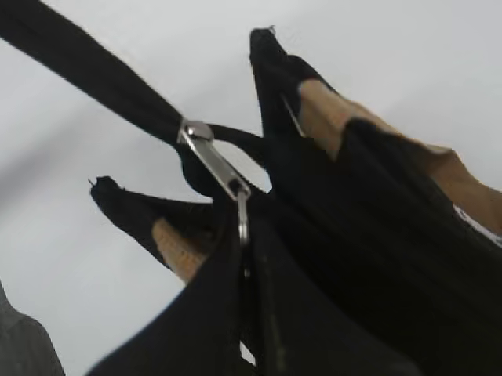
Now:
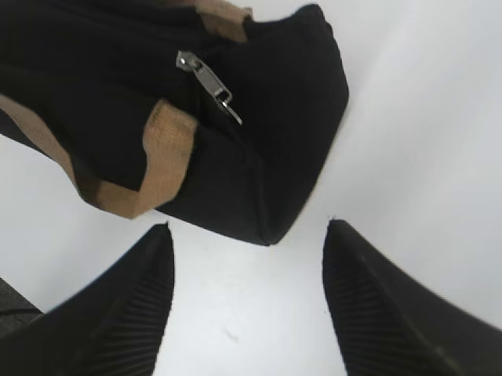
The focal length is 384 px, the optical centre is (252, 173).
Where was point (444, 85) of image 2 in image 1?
out of view
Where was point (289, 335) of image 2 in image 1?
out of view
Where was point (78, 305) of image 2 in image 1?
on the gripper
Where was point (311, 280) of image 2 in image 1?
out of view
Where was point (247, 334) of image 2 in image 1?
out of view
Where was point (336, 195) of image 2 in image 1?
out of view
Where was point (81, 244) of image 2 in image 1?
out of view
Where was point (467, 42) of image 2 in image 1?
out of view
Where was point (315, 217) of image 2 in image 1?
out of view
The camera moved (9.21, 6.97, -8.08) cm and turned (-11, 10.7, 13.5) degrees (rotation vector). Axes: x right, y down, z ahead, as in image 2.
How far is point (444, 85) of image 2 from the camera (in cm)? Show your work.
Match in image 1: out of view, so can't triangulate
Depth by eye ≈ 33.4 cm
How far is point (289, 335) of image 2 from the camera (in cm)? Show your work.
Match in image 1: out of view, so can't triangulate
Depth by eye ≈ 33.4 cm
